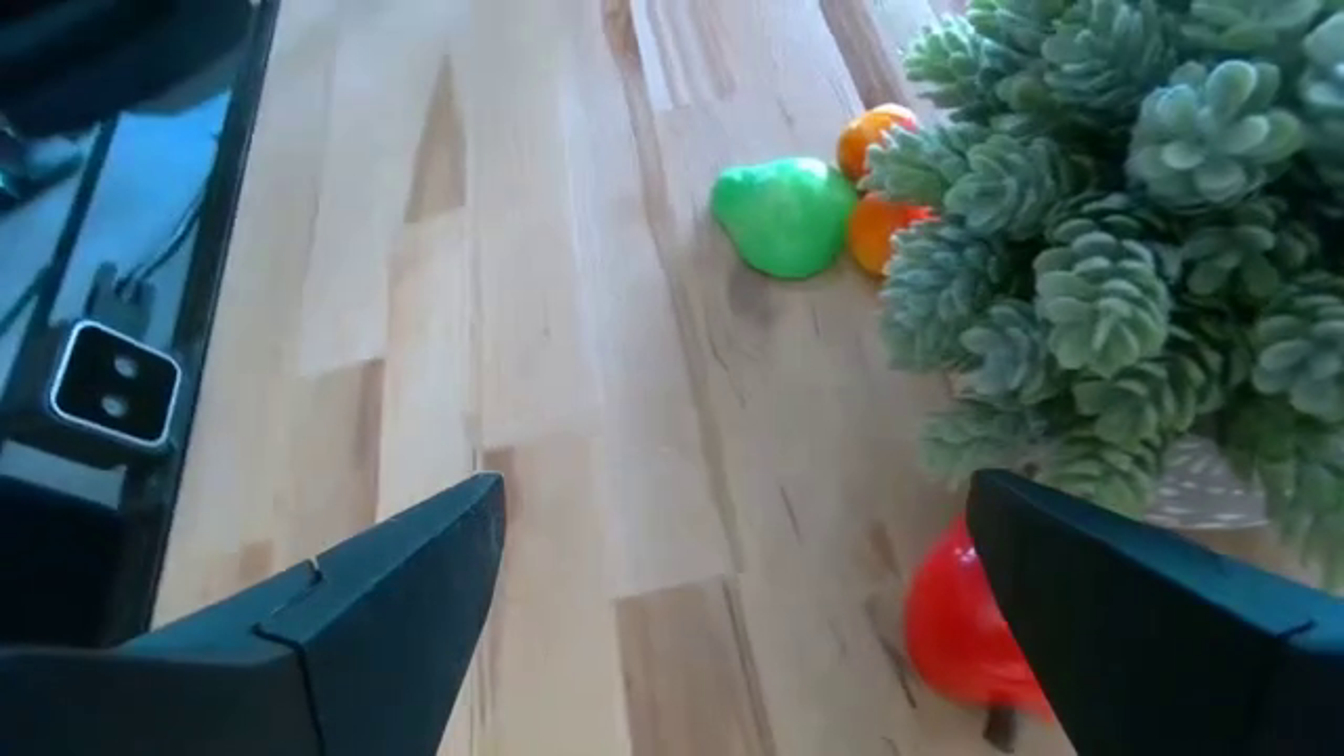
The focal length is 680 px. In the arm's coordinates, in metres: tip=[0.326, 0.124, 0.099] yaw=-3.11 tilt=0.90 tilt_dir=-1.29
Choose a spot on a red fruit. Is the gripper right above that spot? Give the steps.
Red fruit: at (962, 649)
Where the gripper would land: (830, 608)
Error right in the picture ≈ 0.034 m
Error up in the picture ≈ -0.014 m
Picture right, in the arm's axes = (cos(yaw), sin(yaw)) = (cos(-3.11), sin(-3.11)) = (-1.000, -0.032)
Picture up, in the arm's axes = (-sin(yaw), cos(yaw)) = (0.032, -1.000)
Move = error right * picture right + error up * picture up = 0.034 * (-1.000, -0.032) + (-0.014) * (0.032, -1.000) = (-0.034, 0.013) m
Goal = tip + move = (0.326, 0.124) + (-0.034, 0.013) = (0.292, 0.137) m
Length of the move = sqrt((-0.034)^2 + 0.013^2) = 0.036 m
Lined up (within 0.02 m)? 0.036 >= 0.02, so no
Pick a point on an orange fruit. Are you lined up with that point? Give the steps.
Orange fruit: at (862, 127)
Where the gripper would land: (830, 608)
Error right in the picture ≈ 0.030 m
Error up in the picture ≈ 0.159 m
Picture right, in the arm's axes = (cos(yaw), sin(yaw)) = (cos(-3.11), sin(-3.11)) = (-1.000, -0.032)
Picture up, in the arm's axes = (-sin(yaw), cos(yaw)) = (0.032, -1.000)
Move = error right * picture right + error up * picture up = 0.030 * (-1.000, -0.032) + 0.159 * (0.032, -1.000) = (-0.025, -0.160) m
Goal = tip + move = (0.326, 0.124) + (-0.025, -0.160) = (0.301, -0.036) m
Length of the move = sqrt((-0.025)^2 + (-0.160)^2) = 0.162 m
Lined up (within 0.02 m)? 0.162 >= 0.02, so no
